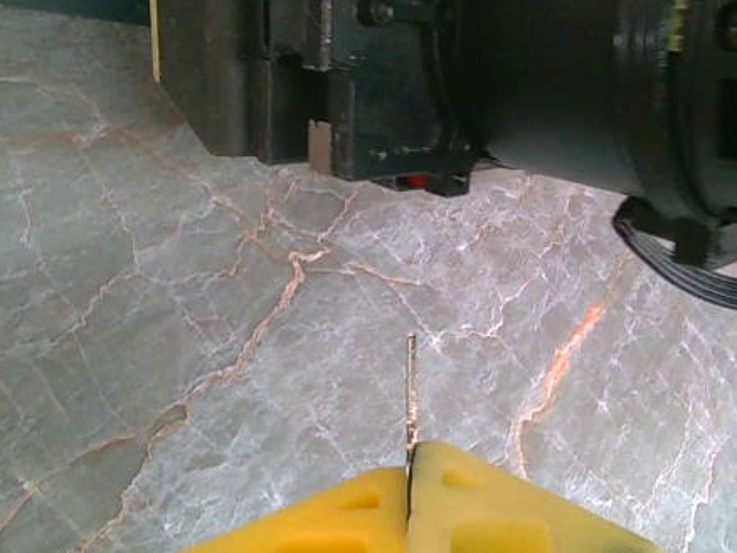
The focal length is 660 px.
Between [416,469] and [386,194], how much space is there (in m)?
0.151

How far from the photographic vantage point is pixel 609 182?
0.102m

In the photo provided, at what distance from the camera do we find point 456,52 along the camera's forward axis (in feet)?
0.361

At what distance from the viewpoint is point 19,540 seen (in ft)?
0.475

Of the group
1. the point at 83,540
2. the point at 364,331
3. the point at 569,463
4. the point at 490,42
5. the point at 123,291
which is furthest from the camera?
the point at 569,463

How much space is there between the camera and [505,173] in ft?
0.844

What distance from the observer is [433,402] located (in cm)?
21.0

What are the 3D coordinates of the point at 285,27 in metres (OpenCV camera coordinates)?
(-0.013, -0.040, 0.105)

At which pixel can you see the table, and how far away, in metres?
(125,340), 0.168 metres

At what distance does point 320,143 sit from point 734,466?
0.844ft

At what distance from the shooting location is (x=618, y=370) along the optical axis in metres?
0.260

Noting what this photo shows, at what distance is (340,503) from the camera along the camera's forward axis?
8.0 centimetres

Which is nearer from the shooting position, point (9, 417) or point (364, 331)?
point (9, 417)

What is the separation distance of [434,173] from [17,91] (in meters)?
0.120

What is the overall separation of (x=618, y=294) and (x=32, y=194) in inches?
8.69

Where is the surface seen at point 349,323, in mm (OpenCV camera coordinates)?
(-6, 14, 203)

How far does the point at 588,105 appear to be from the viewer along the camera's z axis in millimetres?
93

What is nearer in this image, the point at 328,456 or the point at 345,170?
the point at 345,170
